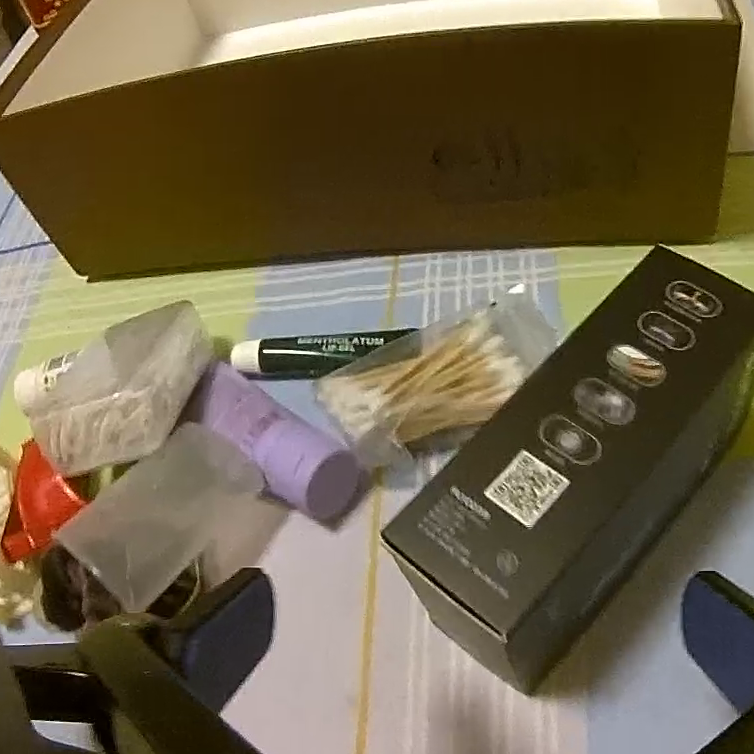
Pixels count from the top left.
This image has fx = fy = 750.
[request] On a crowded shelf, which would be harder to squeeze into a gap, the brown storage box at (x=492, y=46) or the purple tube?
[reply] the brown storage box
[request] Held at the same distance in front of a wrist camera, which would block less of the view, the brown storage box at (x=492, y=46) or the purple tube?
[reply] the purple tube
